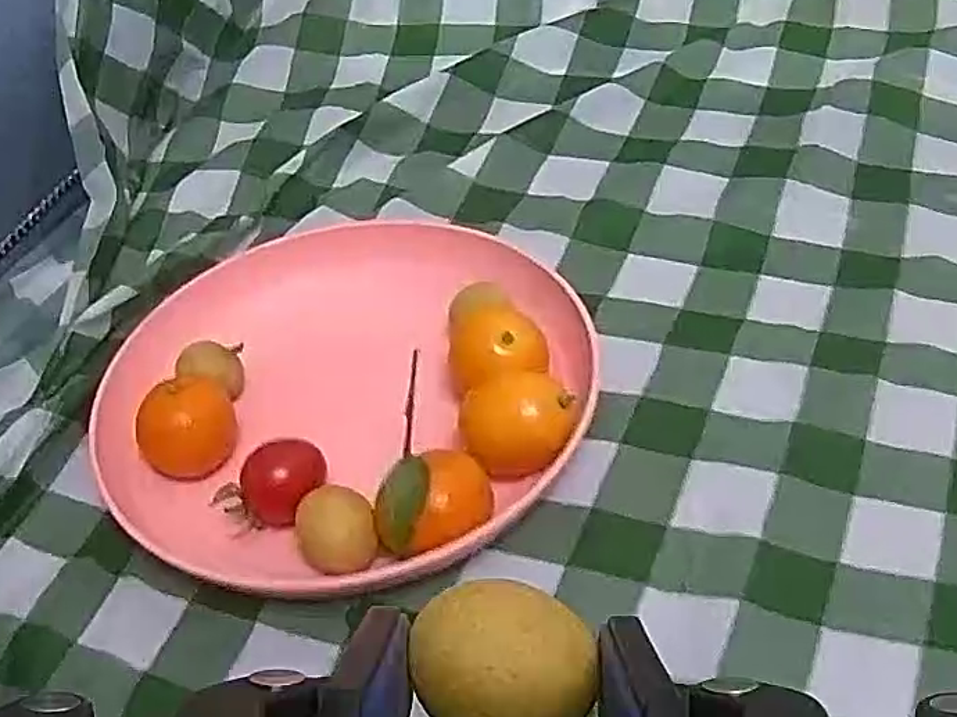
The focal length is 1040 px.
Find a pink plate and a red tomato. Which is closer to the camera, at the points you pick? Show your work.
Pink plate: pixel (328, 314), depth ≈ 44.9 cm
Red tomato: pixel (282, 470), depth ≈ 36.0 cm
Compare the depths: 36.0 < 44.9
Closer: red tomato
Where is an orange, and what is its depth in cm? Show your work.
Pixel: (513, 420)
Edges: (482, 385), (555, 458)
Apparent size = sqrt((555 - 482)^2 + (458 - 385)^2) = 103 px
Real size ≈ 3.7 cm
Distance from the camera = focal length * real size / apparent size = 1040 * 3.7 / 103 = 37.4 cm
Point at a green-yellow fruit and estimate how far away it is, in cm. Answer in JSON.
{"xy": [505, 670], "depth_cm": 13.2}
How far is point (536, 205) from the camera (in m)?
0.501
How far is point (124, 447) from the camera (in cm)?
39.2
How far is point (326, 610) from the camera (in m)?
0.346
